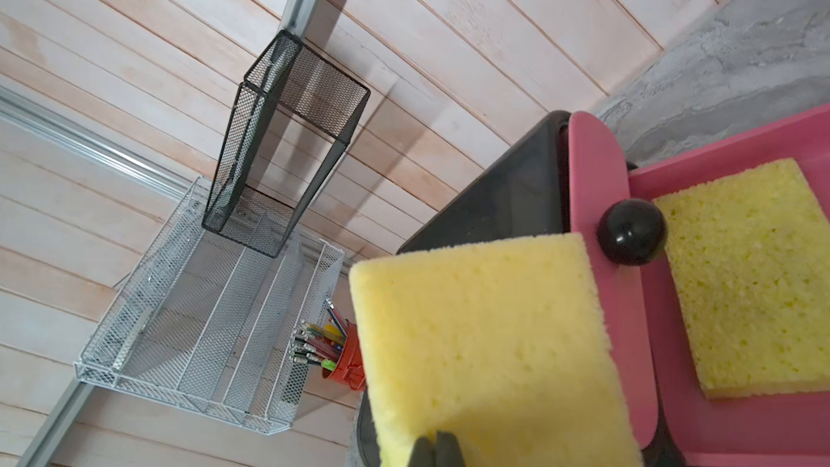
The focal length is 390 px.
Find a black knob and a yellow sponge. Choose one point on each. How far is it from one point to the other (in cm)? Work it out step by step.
Black knob: pixel (632, 227), depth ≈ 18.5 cm
Yellow sponge: pixel (789, 328), depth ≈ 19.3 cm
Offset in the image plane ≈ 9.3 cm
Depth offset = 19.3 - 18.5 = 0.8 cm
Total distance = sqrt(offset in the image plane^2 + depth offset^2) = sqrt(9.3^2 + 0.8^2) = 9.3 cm
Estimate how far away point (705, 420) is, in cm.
19.7
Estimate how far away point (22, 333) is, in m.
0.597
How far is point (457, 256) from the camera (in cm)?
11.6
